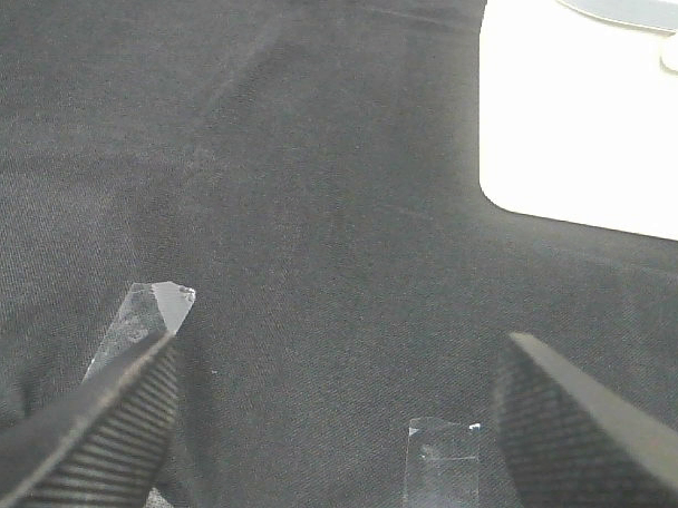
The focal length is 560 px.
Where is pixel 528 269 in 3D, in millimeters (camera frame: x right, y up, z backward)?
(146, -11, -435)

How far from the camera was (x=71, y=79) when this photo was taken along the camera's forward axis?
0.509 meters

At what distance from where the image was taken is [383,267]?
0.421 metres

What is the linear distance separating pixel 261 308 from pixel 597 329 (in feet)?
0.791

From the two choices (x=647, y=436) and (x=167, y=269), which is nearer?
(x=647, y=436)

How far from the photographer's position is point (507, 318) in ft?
1.334

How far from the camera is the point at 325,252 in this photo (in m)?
0.425

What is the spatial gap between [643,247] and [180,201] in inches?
14.78

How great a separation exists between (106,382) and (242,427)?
0.866 ft

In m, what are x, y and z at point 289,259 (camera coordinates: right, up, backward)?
(-0.037, -0.004, -0.418)

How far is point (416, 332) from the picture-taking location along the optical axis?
1.288 feet

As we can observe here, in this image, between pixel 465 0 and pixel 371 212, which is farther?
pixel 465 0

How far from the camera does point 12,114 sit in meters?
0.477

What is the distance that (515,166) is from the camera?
1.589ft

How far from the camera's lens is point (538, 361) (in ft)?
0.338

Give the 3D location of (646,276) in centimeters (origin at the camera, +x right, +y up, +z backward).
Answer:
(23.9, -1.7, -44.1)

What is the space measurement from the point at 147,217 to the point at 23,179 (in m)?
0.104

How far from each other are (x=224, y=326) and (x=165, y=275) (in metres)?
0.060

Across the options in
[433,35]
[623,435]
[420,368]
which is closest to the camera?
[623,435]

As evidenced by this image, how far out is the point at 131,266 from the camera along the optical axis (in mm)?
401

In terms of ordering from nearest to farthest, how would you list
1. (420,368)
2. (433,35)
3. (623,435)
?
(623,435)
(420,368)
(433,35)

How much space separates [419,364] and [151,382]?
0.294 metres

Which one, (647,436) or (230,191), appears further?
(230,191)
